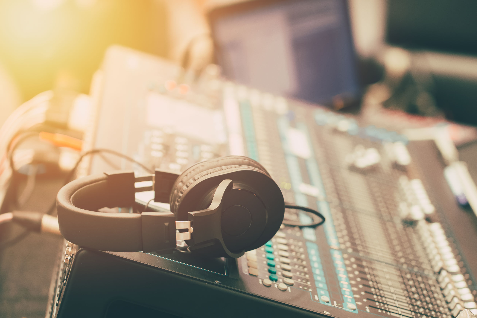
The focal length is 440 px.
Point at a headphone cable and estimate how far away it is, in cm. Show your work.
Position in the image: (305, 210)
Opposite edges: (284, 219), (325, 219)
Size in the image = 325 - 284 = 41 px
Real size: about 4.4 cm
Distance = focal length * real size / size in the image = 440 * 4.4 / 41 = 47.2 cm
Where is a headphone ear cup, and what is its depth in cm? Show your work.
Position in the image: (238, 201)
Opposite edges: (180, 176), (281, 222)
Size in the image = sqrt((281 - 180)^2 + (222 - 176)^2) = 111 px
Real size: about 9.0 cm
Distance = focal length * real size / size in the image = 440 * 9.0 / 111 = 35.7 cm
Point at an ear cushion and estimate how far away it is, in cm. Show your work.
Position in the image: (208, 170)
Opposite edges: (171, 191), (249, 157)
Size in the image = sqrt((249 - 171)^2 + (191 - 157)^2) = 85 px
Real size: about 6.9 cm
Distance = focal length * real size / size in the image = 440 * 6.9 / 85 = 35.7 cm
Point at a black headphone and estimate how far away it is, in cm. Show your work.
Position in the image: (193, 201)
Opposite edges: (58, 215), (283, 203)
Size in the image = sqrt((283 - 58)^2 + (215 - 203)^2) = 225 px
Real size: about 17.9 cm
Distance = focal length * real size / size in the image = 440 * 17.9 / 225 = 35.0 cm
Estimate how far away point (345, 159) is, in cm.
66.1
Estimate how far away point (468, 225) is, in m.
0.592
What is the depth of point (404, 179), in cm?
66.6
